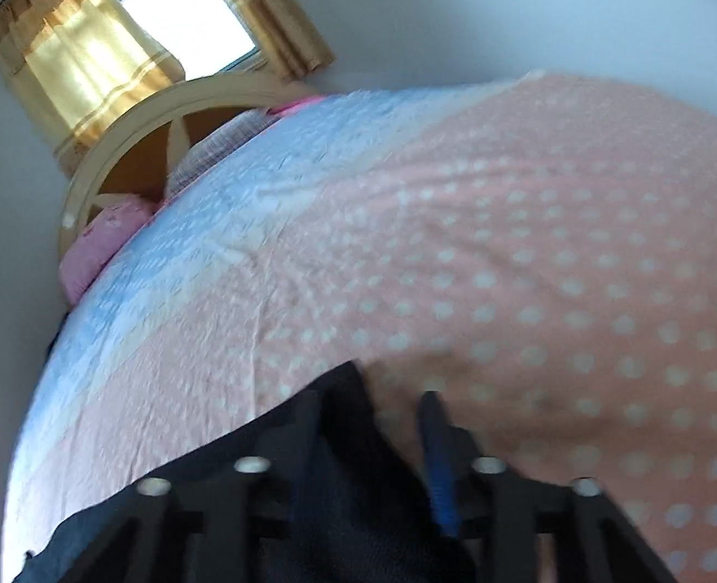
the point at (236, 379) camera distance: 21.0 centimetres
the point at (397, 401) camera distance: 13.7 centimetres
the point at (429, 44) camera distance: 131.8 centimetres
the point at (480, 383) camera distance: 12.4 centimetres
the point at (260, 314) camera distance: 25.3 centimetres
